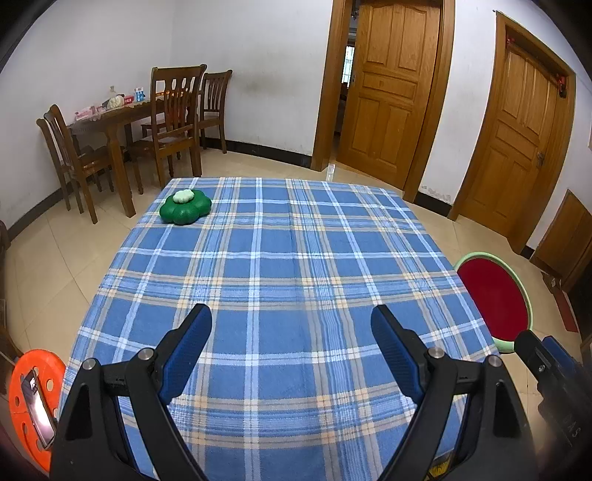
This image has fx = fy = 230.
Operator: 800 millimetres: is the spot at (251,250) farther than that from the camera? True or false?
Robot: false
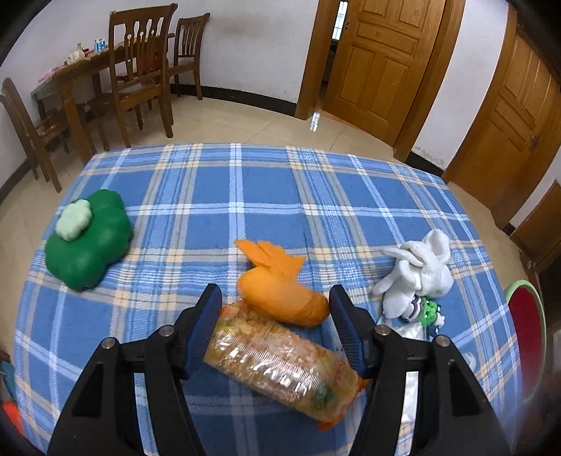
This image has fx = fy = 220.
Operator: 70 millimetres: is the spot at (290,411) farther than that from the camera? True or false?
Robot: true
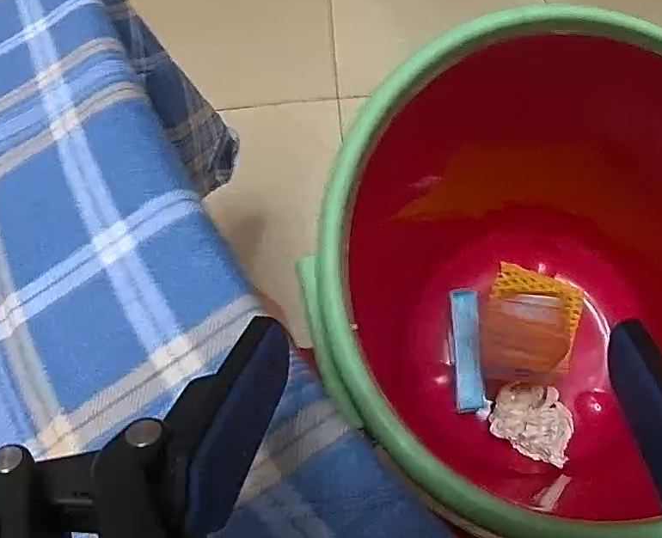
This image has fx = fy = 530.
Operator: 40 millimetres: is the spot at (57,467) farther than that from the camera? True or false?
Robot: true
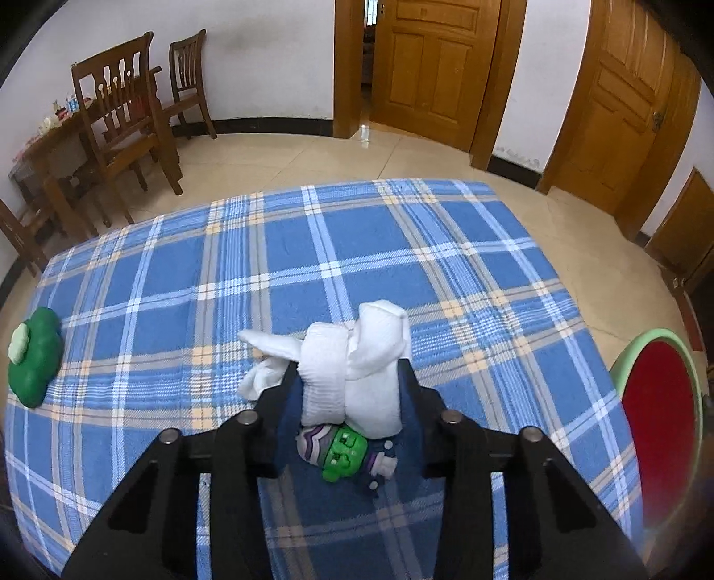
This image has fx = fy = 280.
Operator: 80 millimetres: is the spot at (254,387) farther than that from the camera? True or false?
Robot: true
